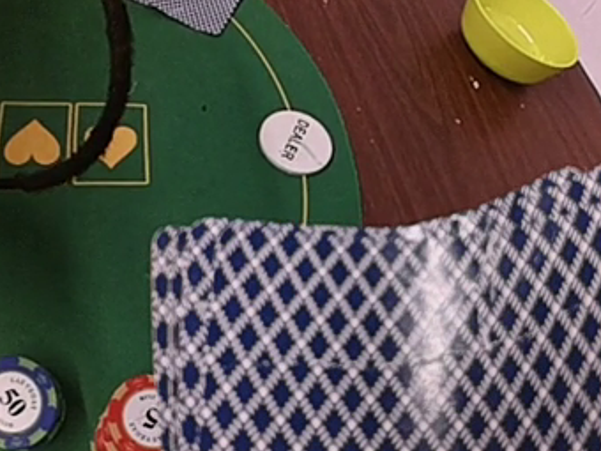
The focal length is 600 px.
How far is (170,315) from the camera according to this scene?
7.0cm

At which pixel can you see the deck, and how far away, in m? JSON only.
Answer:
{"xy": [439, 441], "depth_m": 0.061}

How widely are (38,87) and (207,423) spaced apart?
32.4 cm

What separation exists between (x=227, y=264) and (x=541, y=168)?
0.435m

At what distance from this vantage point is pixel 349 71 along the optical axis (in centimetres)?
42.7

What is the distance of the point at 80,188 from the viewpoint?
12.26 inches

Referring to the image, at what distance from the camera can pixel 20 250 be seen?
11.20 inches

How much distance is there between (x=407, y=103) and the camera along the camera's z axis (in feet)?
1.424

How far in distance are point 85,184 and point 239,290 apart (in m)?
0.268

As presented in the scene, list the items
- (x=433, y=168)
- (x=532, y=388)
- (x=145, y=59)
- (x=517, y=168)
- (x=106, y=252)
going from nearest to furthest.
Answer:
1. (x=532, y=388)
2. (x=106, y=252)
3. (x=145, y=59)
4. (x=433, y=168)
5. (x=517, y=168)

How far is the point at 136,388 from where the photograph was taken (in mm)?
257

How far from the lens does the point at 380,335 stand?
6.7cm

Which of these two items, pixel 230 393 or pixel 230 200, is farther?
pixel 230 200

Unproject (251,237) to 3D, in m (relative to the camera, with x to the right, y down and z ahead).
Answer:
(-0.006, 0.001, 0.073)

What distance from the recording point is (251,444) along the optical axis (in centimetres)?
6.3

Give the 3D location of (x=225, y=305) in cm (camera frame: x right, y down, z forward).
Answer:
(-0.9, 0.9, 7.0)

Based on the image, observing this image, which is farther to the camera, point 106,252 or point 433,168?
point 433,168

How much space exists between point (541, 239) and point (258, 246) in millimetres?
34
